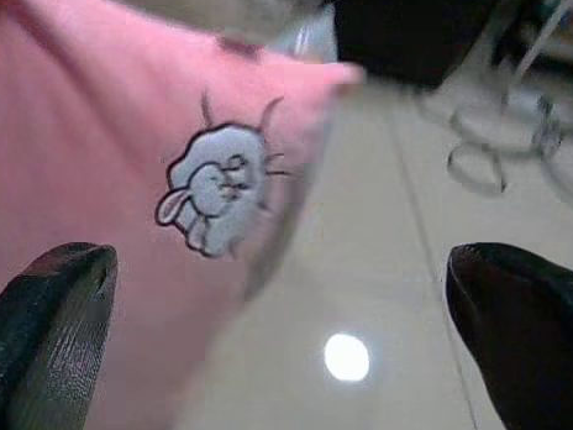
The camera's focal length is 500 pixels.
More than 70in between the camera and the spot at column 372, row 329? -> no
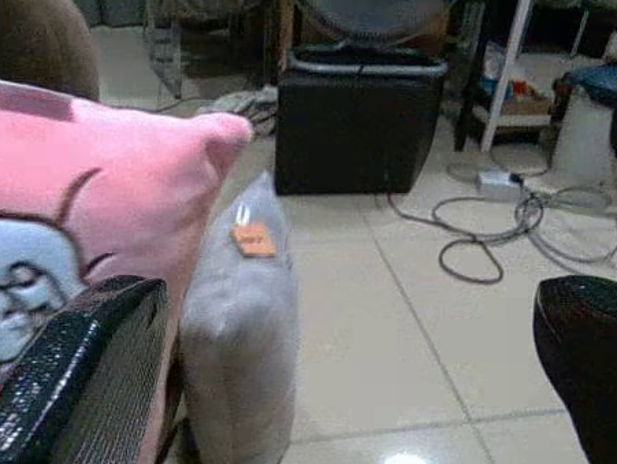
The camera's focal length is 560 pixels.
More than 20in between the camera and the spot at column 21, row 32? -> yes
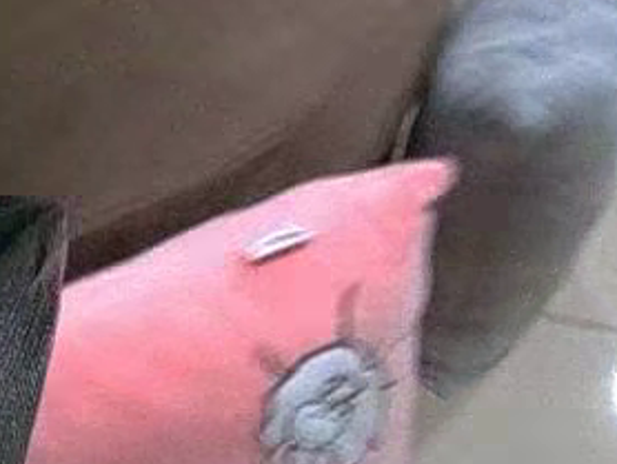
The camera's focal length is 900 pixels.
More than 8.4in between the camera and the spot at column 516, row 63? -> yes
